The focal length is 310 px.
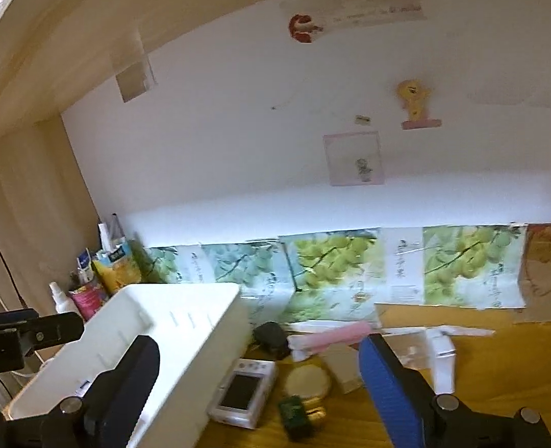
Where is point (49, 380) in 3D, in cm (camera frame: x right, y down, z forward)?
(-32.2, 21.5, 32.0)

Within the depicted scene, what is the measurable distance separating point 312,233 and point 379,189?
0.393ft

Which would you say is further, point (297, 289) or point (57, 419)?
point (297, 289)

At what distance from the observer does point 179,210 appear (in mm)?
538

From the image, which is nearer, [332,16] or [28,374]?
[332,16]

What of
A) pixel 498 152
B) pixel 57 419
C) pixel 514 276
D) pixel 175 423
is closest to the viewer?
pixel 57 419

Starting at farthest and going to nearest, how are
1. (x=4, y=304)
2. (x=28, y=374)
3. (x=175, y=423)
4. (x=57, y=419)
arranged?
1. (x=28, y=374)
2. (x=4, y=304)
3. (x=175, y=423)
4. (x=57, y=419)

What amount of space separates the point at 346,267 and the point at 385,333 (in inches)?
4.92

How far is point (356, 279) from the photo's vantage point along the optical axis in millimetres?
471

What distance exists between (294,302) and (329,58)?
359 mm

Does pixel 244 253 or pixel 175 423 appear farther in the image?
pixel 244 253

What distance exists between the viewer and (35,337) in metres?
0.127

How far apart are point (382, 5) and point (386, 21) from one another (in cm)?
2.1

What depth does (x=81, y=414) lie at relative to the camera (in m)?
0.060

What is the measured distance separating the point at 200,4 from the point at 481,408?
53.7 cm

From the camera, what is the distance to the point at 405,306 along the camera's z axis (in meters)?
0.411

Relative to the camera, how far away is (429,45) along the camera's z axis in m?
0.294

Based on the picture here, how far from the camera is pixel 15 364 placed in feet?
0.322

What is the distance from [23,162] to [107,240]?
0.803 feet

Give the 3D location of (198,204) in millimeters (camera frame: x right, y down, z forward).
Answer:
(-129, -34, 517)

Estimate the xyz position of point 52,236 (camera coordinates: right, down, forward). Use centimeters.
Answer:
(-44.6, 1.4, 51.7)

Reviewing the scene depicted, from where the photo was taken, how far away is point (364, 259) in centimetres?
45.0

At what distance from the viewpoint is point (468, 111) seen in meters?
0.310
